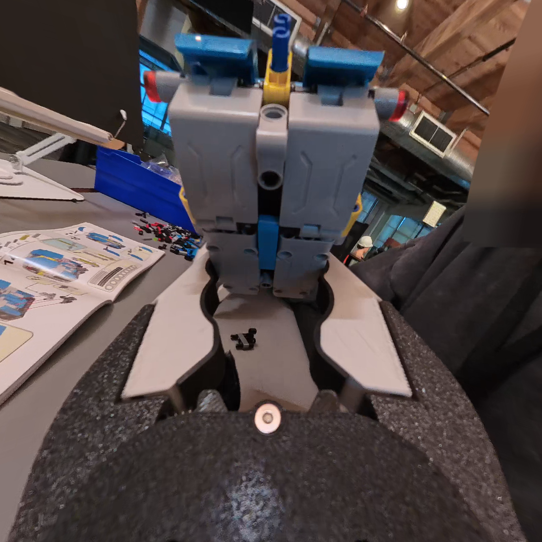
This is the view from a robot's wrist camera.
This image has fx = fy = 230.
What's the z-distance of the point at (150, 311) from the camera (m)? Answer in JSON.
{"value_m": 0.085}
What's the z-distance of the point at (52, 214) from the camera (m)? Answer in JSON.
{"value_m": 0.355}
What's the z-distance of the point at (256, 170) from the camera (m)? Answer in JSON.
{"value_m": 0.071}
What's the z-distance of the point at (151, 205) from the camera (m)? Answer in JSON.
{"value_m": 0.571}
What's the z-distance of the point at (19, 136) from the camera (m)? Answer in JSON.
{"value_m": 3.097}
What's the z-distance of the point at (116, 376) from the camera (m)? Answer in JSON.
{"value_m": 0.064}
